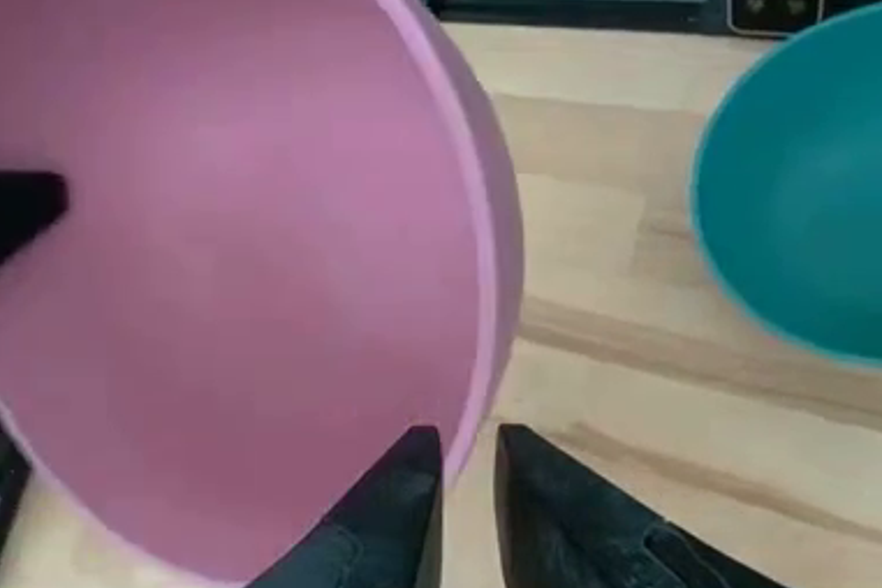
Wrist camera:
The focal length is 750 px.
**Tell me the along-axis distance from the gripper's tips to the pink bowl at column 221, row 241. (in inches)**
4.1

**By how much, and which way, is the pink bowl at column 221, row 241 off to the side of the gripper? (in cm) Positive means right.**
-6.1

